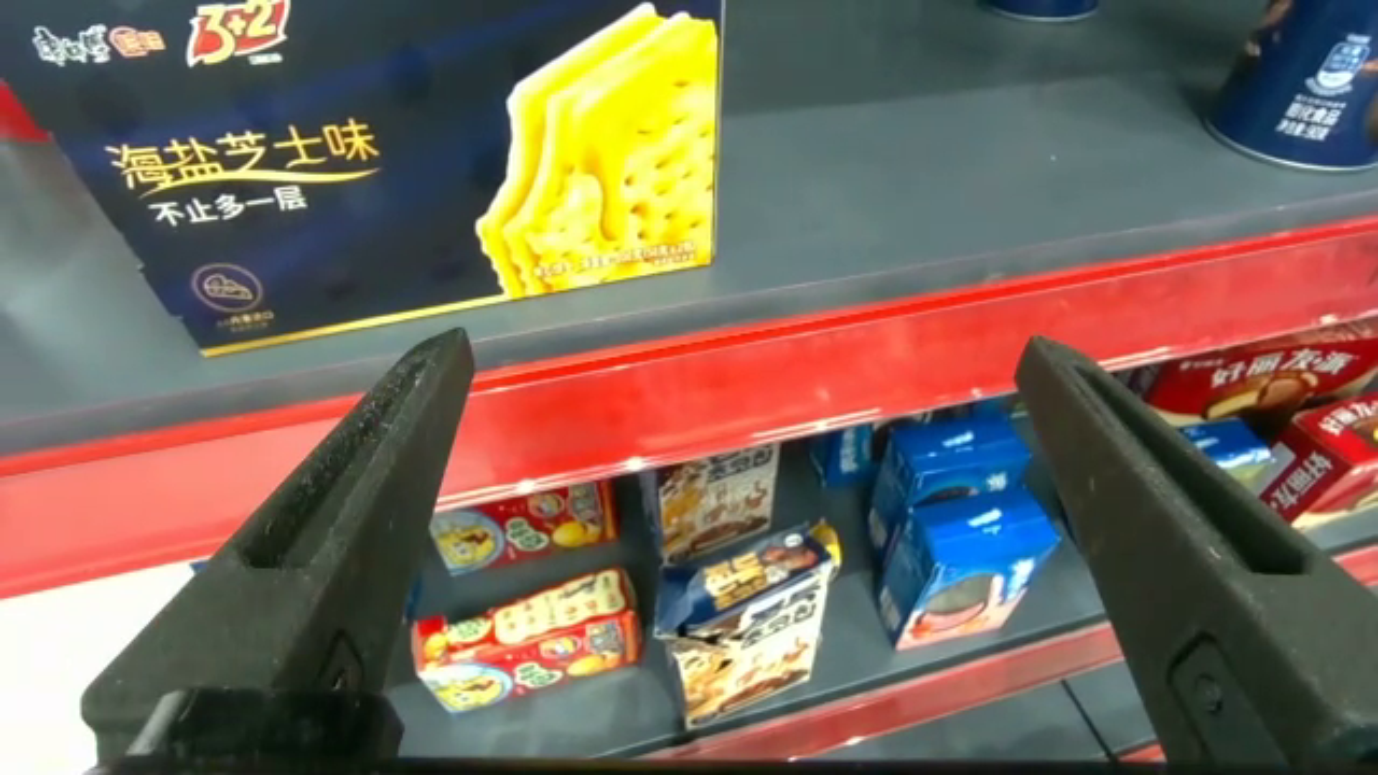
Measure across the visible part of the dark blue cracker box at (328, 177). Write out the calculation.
True size ≈ 15.3 cm
Edge pixels: (80, 177), (715, 177)
Size in pixels = 715 - 80 = 635 px
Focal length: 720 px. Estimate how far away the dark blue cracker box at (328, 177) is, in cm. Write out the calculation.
Depth = focal length * true size / size in pixels = 720 * 15.3 / 635 = 17.3 cm
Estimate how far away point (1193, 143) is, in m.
0.287
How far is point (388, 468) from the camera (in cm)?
9.4
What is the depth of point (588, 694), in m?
0.541
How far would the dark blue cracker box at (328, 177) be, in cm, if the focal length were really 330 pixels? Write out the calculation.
Depth = focal length * true size / size in pixels = 330 * 15.3 / 635 = 8.0 cm
